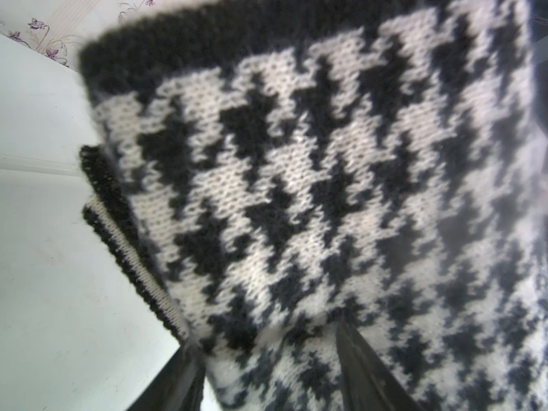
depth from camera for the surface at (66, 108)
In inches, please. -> About 14.6 inches
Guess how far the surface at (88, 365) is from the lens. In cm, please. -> About 21.8 centimeters
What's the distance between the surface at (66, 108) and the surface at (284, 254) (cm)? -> About 47.5 centimeters
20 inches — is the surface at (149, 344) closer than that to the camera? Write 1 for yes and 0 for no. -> 1
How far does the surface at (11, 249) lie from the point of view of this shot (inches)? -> About 8.3 inches
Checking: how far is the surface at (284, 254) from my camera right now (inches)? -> About 3.0 inches
